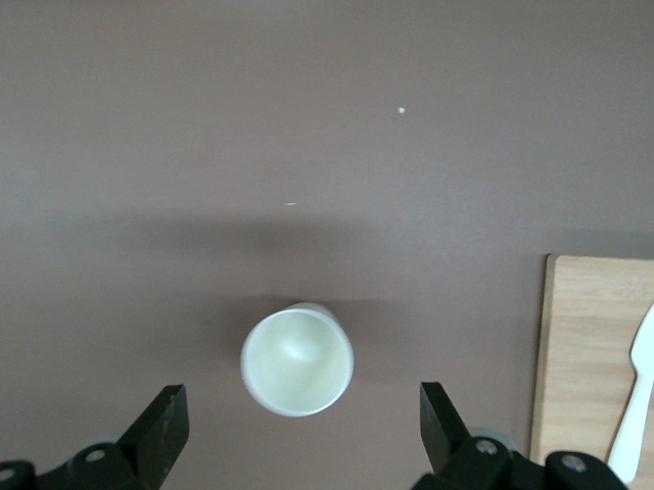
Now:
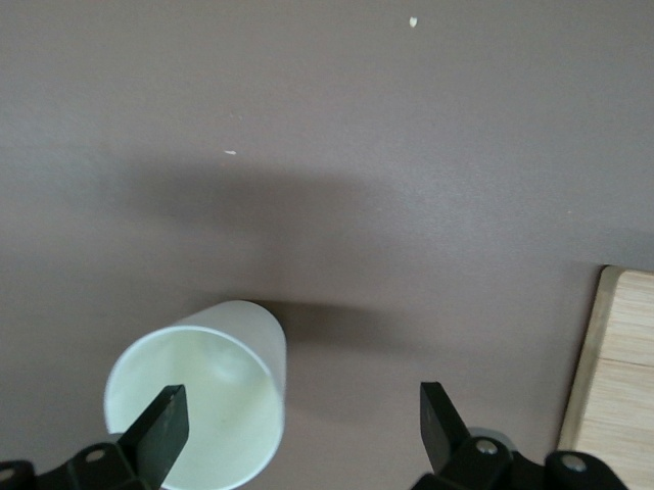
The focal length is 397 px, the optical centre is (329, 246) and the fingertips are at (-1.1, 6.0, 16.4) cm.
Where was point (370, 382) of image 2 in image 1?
[394, 352]
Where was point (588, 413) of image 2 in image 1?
[550, 355]
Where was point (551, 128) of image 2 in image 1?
[500, 167]
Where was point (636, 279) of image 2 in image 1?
[567, 260]
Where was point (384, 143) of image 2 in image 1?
[391, 188]
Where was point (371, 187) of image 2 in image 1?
[385, 217]
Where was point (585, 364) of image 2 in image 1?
[544, 324]
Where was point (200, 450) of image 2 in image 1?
[295, 396]
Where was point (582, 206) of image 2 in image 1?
[528, 216]
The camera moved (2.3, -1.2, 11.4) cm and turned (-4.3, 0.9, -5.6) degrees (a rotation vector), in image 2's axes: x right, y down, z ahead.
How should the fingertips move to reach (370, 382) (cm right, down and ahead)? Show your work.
In image 1: (394, 352)
Lens distortion: small
Without the rotation = (394, 352) rotated by (4.3, -0.9, 5.6) degrees = (378, 326)
Parallax in y = 326 - 382 = -56 px
Pixels from centre = 326 - 246 = 80 px
Depth = (focal length * move down - pixels from centre * move ahead) / parallax = (397 * (-1.2) - 80 * 11.4) / (-56) = (-476.4 - 912) / (-56) = -1388.4 / (-56) = 24.8 cm
Right of the camera = (x - centre x) * depth / focal length = (370 - 329) * 24.8 / 397 = 2.6 cm
Down from the camera = (y - centre y) * depth / focal length = (382 - 246) * 24.8 / 397 = 8.5 cm
Offset = (right, down, depth) - fingertips = (2.6, 8.5, 24.8) - (-1.1, 6.0, 16.4) = (3.7, 2.5, 8.4) cm
Between the fingers? no
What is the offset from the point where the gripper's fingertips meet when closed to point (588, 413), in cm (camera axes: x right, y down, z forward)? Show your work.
In image 1: (550, 355)
Lens distortion: small
Without the rotation = (550, 355) rotated by (4.3, -0.9, 5.6) degrees = (528, 343)
Parallax in y = 343 - 413 = -70 px
Pixels from centre = 343 - 246 = 97 px
Depth = (focal length * move down - pixels from centre * move ahead) / parallax = (397 * (-1.2) - 97 * 11.4) / (-70) = (-476.4 - 1105.8) / (-70) = -1582.2 / (-70) = 22.6 cm
Right of the camera ~ 14.9 cm
Down from the camera ~ 9.7 cm
Offset = (right, down, depth) - fingertips = (14.9, 9.7, 22.6) - (-1.1, 6.0, 16.4) = (16.0, 3.7, 6.2) cm
Between the fingers? no
